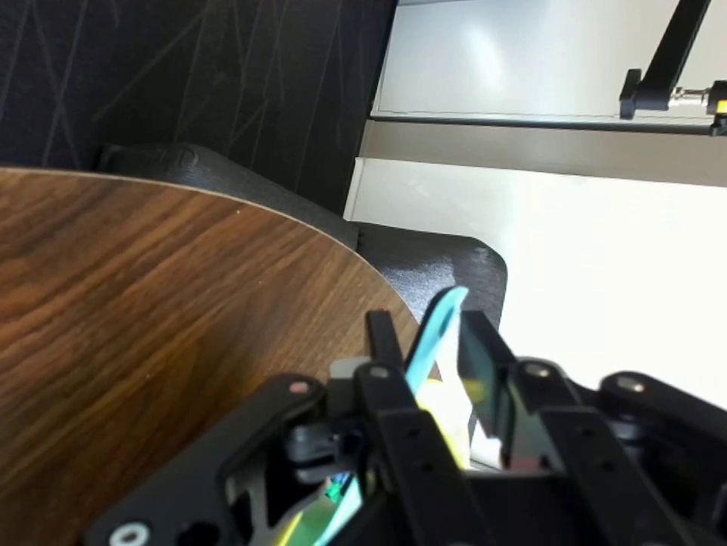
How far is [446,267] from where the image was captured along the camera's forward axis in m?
1.459

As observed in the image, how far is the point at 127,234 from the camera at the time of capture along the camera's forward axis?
15.8 centimetres

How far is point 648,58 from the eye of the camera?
177.1cm

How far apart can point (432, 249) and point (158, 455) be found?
4.367 ft

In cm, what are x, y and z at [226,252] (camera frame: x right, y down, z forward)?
(-4.9, -0.7, 19.4)

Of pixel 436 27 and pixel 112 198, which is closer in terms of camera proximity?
pixel 112 198

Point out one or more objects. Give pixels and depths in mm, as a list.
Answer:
- spoon (435, 334): 163 mm

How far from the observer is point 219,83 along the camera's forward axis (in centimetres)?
141.9

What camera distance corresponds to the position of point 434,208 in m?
2.018

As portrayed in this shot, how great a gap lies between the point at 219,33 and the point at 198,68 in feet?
0.389

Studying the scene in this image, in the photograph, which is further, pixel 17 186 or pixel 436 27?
pixel 436 27

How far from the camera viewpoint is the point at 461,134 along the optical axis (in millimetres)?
2033

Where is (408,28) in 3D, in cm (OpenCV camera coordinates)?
(17.0, -94.0, 215.6)

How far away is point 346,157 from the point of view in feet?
6.514

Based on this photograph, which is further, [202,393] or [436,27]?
[436,27]

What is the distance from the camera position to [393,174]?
2094mm

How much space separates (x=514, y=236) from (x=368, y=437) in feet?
6.064

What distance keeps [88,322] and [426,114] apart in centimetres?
205.8
